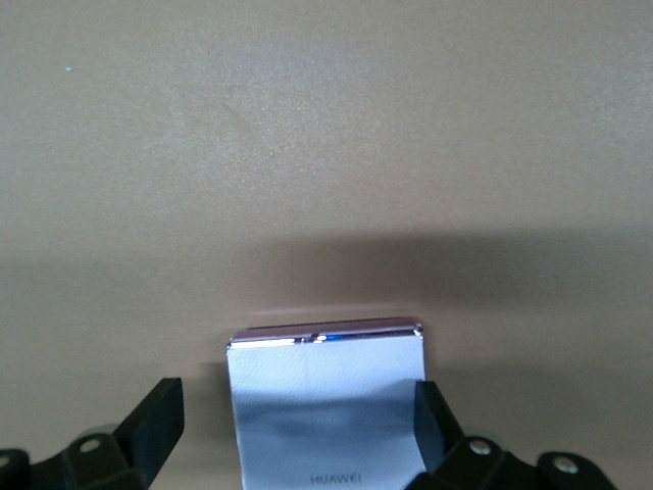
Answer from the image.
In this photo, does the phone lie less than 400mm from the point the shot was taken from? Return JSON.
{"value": true}
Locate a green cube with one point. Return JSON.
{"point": null}
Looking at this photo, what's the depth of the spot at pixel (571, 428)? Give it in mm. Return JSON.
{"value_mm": 160}
